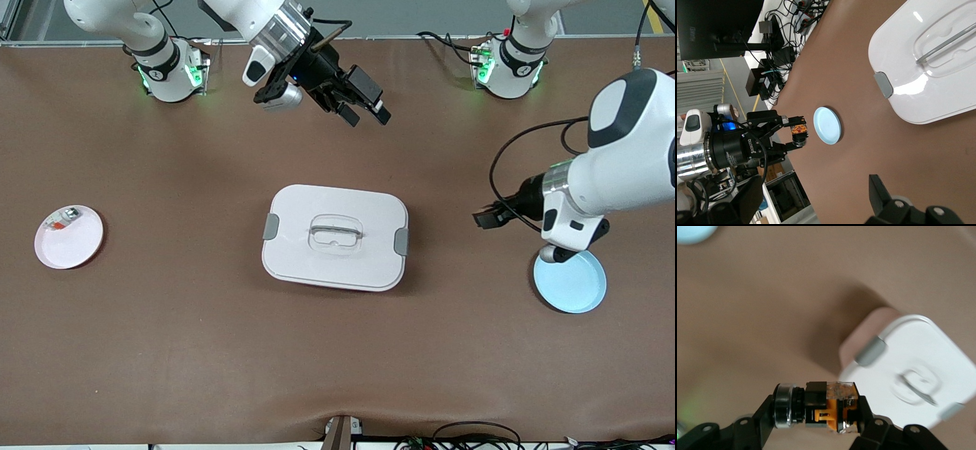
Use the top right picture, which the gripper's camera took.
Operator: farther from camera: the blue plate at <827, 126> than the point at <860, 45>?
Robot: Yes.
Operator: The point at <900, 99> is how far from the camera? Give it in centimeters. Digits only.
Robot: 40.4
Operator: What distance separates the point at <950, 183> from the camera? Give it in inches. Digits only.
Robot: 20.3
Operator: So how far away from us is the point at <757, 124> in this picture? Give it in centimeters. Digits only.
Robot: 37.3
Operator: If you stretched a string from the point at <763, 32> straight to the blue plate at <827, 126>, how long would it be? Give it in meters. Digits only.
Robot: 0.654
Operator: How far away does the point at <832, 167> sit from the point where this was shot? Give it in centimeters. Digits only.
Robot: 93.2
